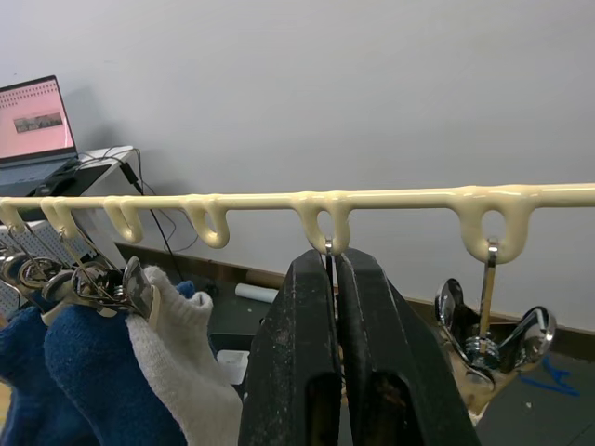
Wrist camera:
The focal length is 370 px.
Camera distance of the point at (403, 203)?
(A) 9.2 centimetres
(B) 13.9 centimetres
A
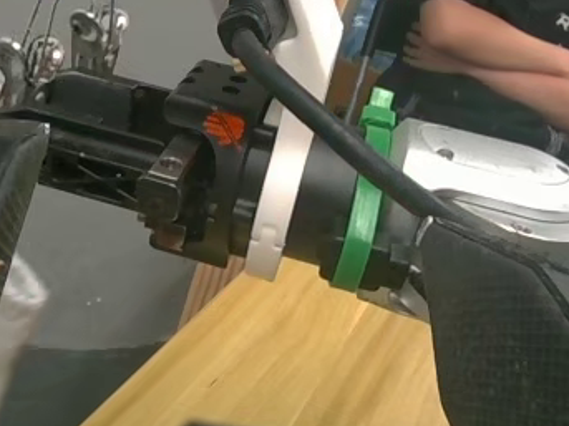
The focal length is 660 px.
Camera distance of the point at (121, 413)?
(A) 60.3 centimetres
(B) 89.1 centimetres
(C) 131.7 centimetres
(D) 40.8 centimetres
D
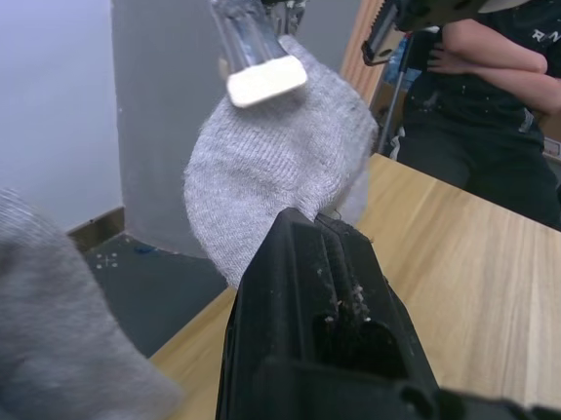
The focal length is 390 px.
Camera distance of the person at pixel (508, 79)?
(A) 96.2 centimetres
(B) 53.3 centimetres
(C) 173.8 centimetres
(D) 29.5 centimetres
A
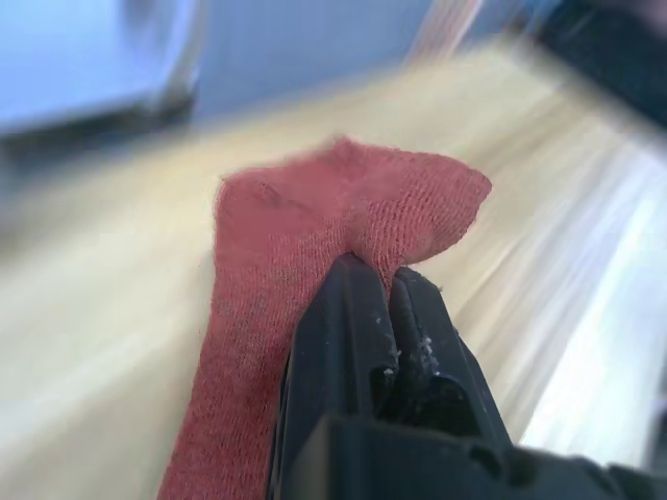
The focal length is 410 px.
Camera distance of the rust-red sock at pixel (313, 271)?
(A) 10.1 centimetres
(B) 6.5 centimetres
A
